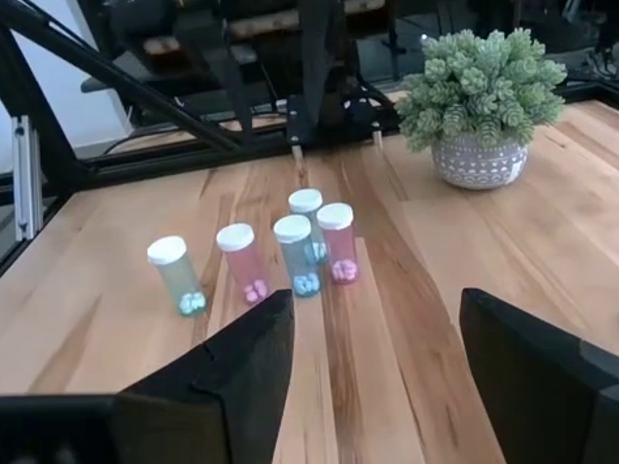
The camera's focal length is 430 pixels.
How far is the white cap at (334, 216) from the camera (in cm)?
31.4
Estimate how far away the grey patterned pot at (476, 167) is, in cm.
40.6
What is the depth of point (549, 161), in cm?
45.6
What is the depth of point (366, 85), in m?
0.57
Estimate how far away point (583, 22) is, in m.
2.83
